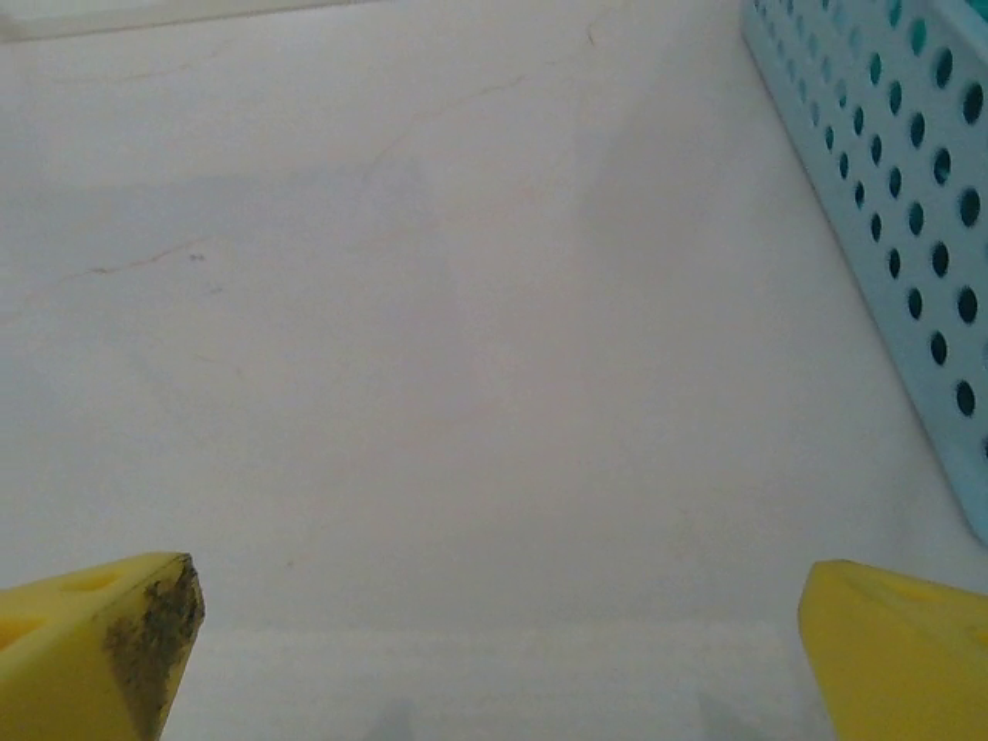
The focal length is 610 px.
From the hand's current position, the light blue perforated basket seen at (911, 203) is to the right.
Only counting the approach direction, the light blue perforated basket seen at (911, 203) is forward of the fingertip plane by 8 cm.
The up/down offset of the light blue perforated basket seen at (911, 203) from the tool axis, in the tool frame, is 4 cm up.
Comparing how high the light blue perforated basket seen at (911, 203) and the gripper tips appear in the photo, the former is higher.
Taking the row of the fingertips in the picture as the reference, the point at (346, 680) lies below it.
